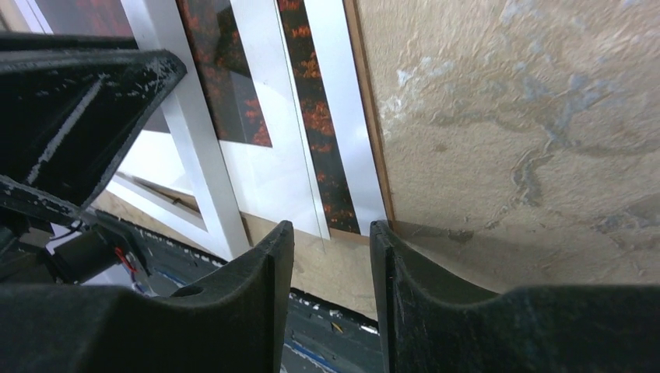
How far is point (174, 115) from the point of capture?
0.18 m

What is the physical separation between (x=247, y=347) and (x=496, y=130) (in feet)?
0.30

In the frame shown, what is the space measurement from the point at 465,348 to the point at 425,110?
82mm

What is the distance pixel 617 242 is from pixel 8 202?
0.667ft

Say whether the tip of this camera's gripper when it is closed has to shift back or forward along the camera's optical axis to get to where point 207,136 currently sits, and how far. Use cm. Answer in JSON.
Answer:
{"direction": "forward", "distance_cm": 3.9}

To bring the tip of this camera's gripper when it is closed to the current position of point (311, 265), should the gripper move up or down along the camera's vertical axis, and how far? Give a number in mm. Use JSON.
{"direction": "down", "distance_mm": 30}

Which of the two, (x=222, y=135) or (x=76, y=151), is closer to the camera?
(x=76, y=151)

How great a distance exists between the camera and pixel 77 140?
137 millimetres

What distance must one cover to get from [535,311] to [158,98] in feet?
0.56

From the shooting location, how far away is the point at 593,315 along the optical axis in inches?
1.28

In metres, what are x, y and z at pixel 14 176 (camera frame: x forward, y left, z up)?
(0.124, 0.120, 0.006)

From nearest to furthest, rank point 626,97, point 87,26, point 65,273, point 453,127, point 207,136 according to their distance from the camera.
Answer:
1. point 626,97
2. point 453,127
3. point 207,136
4. point 87,26
5. point 65,273

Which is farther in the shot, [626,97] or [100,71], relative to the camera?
[100,71]

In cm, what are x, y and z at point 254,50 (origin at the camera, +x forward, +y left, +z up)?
(14.3, 3.5, 6.1)

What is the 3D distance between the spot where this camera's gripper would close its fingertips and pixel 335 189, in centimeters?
1.8

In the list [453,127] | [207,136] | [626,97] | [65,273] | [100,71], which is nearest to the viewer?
[626,97]

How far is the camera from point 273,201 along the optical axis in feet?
0.63

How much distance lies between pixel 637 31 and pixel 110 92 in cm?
17.5

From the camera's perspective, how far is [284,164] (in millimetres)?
170

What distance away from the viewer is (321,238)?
186 mm

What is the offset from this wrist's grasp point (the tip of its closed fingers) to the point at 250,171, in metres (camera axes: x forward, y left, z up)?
(0.041, 0.047, 0.027)

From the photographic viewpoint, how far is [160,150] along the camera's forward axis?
24.8 cm

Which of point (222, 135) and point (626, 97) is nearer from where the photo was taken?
point (626, 97)

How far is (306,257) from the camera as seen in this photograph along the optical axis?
20.6cm

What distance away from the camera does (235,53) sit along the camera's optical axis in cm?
15.1

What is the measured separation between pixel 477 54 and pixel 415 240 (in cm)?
7.9

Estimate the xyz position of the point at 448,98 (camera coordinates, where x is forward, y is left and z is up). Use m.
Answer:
(0.107, -0.036, 0.030)
